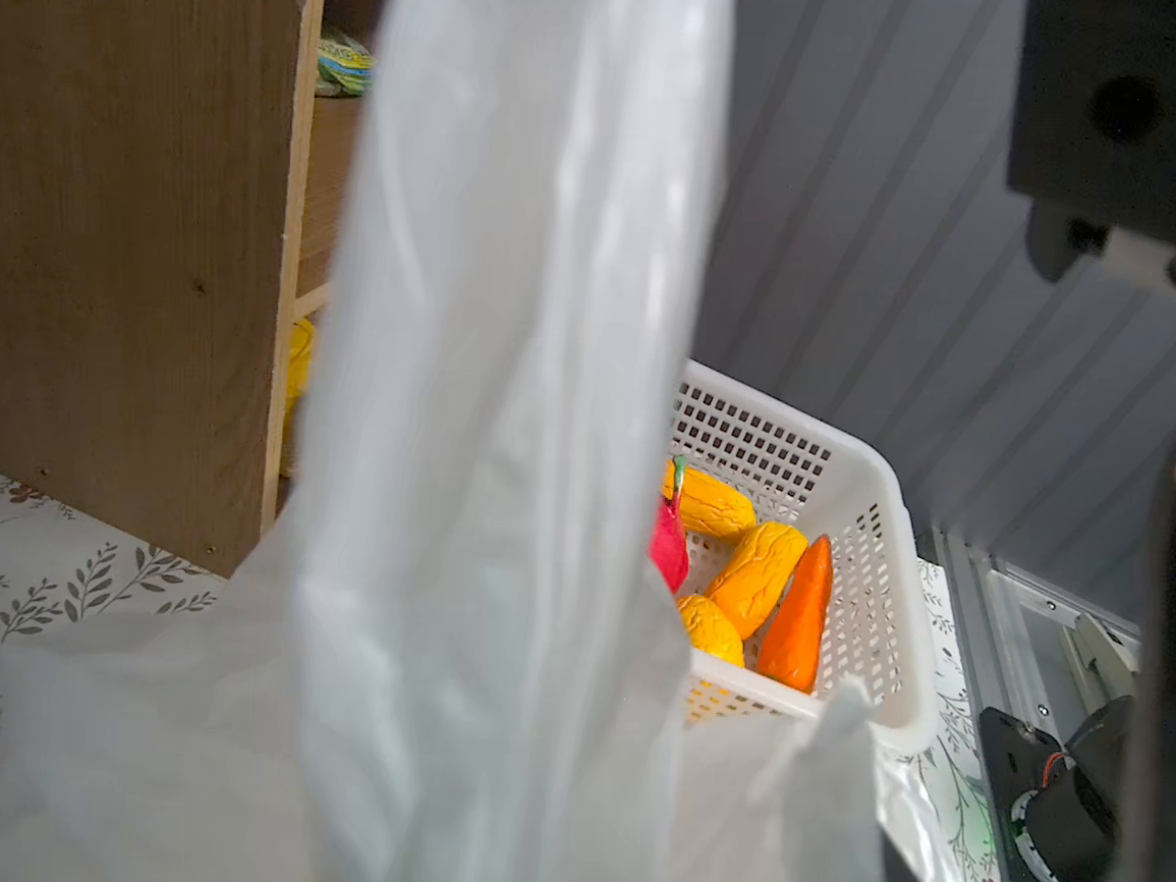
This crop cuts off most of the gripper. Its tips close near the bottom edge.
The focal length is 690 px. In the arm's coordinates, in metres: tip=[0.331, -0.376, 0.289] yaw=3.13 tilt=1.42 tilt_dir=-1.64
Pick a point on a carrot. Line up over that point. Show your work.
Carrot: pixel (791, 649)
Going straight down, the gripper lands: below the image
Offset right in the image ~ 0.170 m
Offset up in the image ~ 0.251 m
Image right, in the arm's axes = (cos(yaw), sin(yaw)) = (cos(3.13), sin(3.13)) = (-1.000, 0.012)
Image up, in the arm's axes = (-sin(yaw), cos(yaw)) = (-0.012, -1.000)
Move = offset right * image right + offset up * image up = 0.170 * (-1.000, 0.012) + 0.251 * (-0.012, -1.000) = (-0.173, -0.249) m
Target = tip + move = (0.331, -0.376) + (-0.173, -0.249) = (0.158, -0.625) m
Distance to move = sqrt((-0.173)**2 + (-0.249)**2) = 0.303 m
Lined up to begin with (within 0.02 m)? 0.303 >= 0.02, so no
